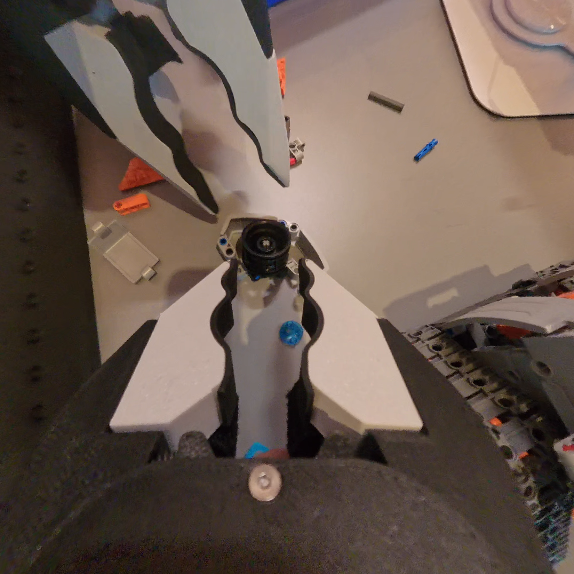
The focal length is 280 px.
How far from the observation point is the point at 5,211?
16.7 centimetres

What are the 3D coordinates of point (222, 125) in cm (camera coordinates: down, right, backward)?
(-13.1, -5.4, -22.6)

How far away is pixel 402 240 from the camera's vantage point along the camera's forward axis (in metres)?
0.22

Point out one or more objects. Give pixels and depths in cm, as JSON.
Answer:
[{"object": "black perforated wall", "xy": [7, 244], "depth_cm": 16.3}, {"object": "blue pin", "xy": [425, 150], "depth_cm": 23.7}, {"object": "wheel", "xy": [265, 244], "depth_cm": 16.2}, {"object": "tracked model", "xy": [476, 352], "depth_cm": 15.1}, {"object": "orange triangular plate", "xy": [137, 175], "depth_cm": 19.9}]

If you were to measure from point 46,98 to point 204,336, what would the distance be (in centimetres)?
24.3

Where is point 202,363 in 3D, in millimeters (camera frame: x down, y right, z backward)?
(21, -24, -75)

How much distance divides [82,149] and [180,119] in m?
0.08

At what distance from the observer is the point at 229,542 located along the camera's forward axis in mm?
42

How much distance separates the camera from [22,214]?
16.9 cm

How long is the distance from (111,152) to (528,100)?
0.36 m

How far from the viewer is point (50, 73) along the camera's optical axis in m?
0.11

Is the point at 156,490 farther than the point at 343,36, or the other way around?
the point at 343,36

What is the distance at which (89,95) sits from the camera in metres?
0.12

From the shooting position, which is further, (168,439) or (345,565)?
(168,439)

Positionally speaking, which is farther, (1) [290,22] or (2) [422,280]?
(1) [290,22]

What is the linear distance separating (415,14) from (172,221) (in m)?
0.31

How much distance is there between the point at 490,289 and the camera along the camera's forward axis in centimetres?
21.8

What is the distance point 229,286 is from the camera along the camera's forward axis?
12.0cm
